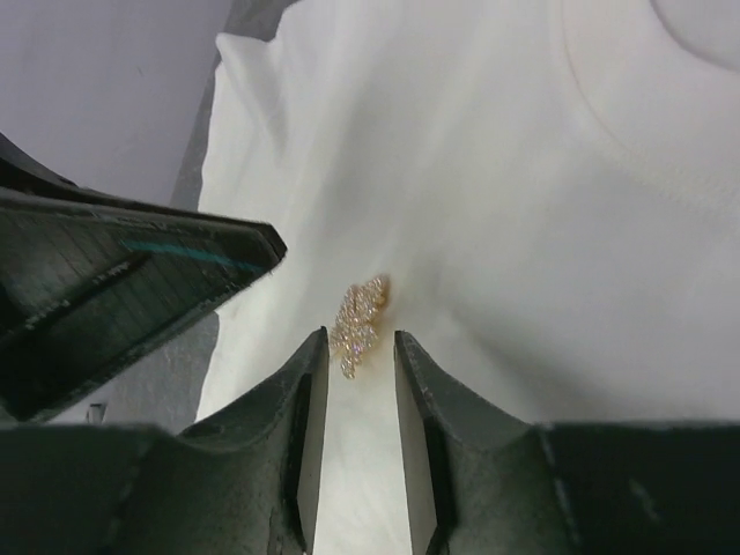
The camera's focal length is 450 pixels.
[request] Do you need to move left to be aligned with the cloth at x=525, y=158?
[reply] No
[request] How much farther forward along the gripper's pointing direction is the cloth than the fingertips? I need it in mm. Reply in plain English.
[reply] Something like 39 millimeters.
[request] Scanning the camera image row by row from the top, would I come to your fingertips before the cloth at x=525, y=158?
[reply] No.
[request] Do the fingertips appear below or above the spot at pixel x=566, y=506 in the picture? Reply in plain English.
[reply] In the picture, the fingertips are above the spot at pixel x=566, y=506.
